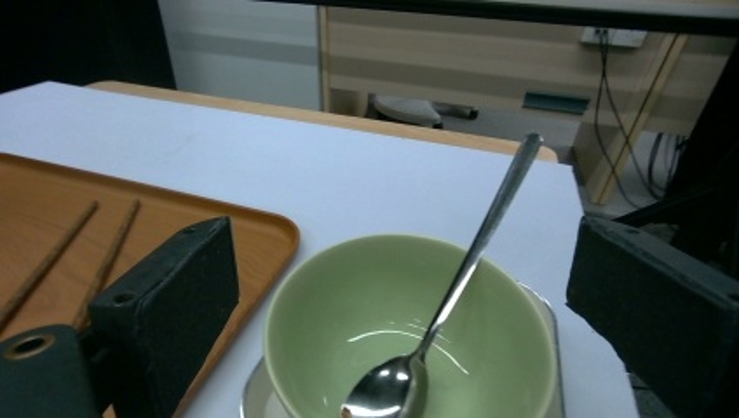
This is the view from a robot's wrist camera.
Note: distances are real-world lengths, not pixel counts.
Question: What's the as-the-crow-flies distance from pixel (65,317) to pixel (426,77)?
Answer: About 136.9cm.

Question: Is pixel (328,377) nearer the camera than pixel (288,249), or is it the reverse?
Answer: Pixel (328,377).

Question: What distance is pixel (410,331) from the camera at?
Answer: About 21.8cm.

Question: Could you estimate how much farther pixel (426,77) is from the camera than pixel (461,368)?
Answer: About 121.5cm.

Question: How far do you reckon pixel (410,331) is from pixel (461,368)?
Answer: About 3.4cm.

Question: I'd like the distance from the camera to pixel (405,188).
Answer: About 37.6cm.

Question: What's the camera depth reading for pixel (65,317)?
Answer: About 23.2cm.

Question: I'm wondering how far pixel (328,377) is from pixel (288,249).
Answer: About 11.9cm.

